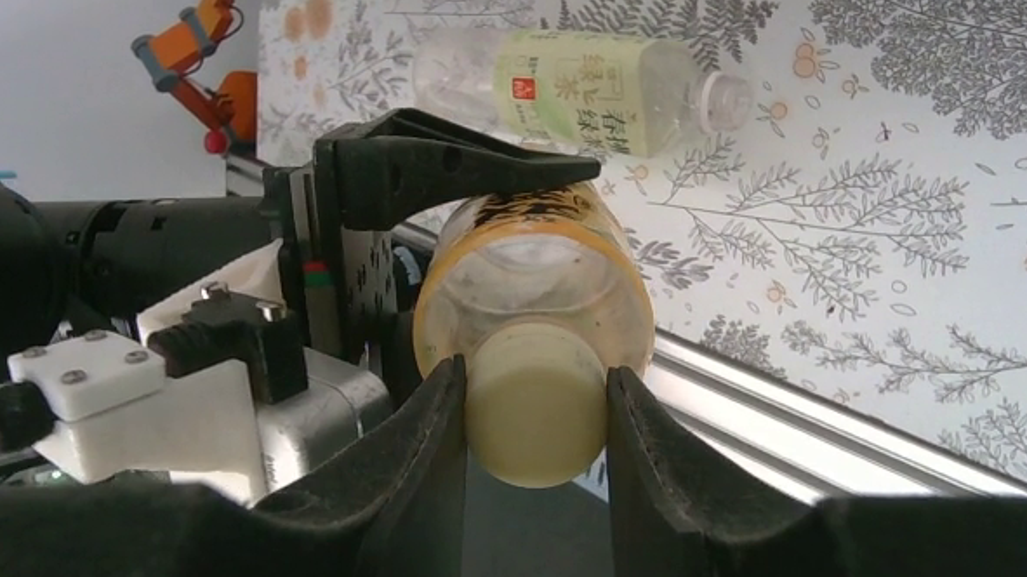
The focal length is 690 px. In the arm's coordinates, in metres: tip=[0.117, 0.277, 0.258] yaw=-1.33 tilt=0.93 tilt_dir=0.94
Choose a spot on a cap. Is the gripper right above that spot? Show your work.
Cap: at (530, 423)
Where the gripper would land: (541, 377)
Offset right in the image ≈ 0.008 m
Offset up in the image ≈ -0.005 m
Image right, in the arm's axes = (cos(yaw), sin(yaw)) = (cos(-1.33), sin(-1.33)) = (0.238, -0.971)
Image up, in the arm's axes = (-sin(yaw), cos(yaw)) = (0.971, 0.238)
Move = offset right · image right + offset up · image up = 0.008 · (0.238, -0.971) + (-0.005) · (0.971, 0.238) = (-0.003, -0.009) m
Goal = tip + move = (0.117, 0.277) + (-0.003, -0.009) = (0.114, 0.268) m
Distance to move = √((-0.003)² + (-0.009)²) = 0.009 m
Lined up (within 0.02 m)? 0.009 < 0.02, so yes
